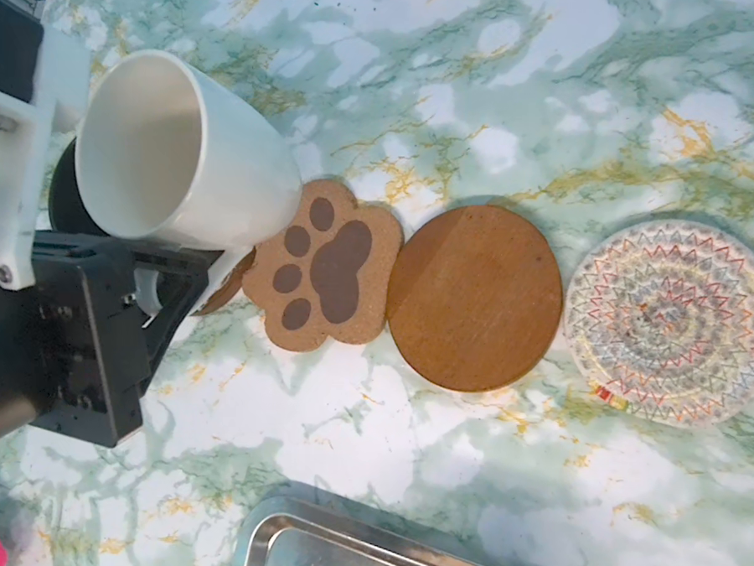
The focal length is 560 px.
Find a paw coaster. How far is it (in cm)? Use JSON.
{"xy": [322, 271], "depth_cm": 39.9}
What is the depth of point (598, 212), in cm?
33.8
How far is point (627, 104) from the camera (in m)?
0.342
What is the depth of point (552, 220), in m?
0.348
